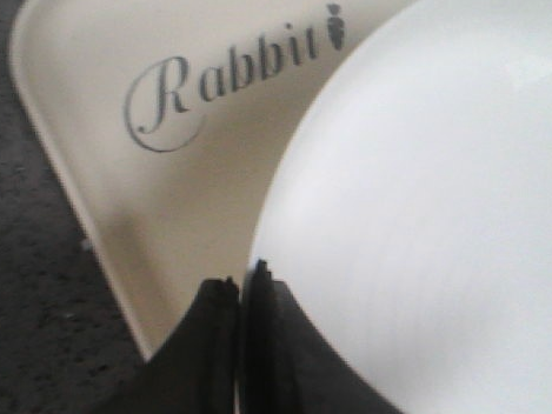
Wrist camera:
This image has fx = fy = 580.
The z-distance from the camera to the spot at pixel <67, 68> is 19.2 cm.
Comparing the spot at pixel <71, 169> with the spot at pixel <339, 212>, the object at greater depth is the spot at pixel <71, 169>.
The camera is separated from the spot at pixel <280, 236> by 14.9 cm.
